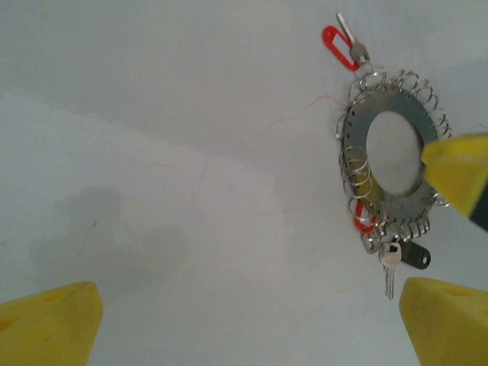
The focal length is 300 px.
Input: If the robot was trying to centre the silver key at (390, 251), did its aim overshoot to the right?
A: no
B: yes
Output: A
Input: Coming at the silver key at (390, 251) from the side nearest the gripper: is that from the left or right in the image?
A: right
B: left
Output: B
Input: If you slide a card upward over the picture from the bottom, which of the silver key at (390, 251) or the red tag at (336, 42) disappears sooner?
A: the red tag
B: the silver key
Output: B
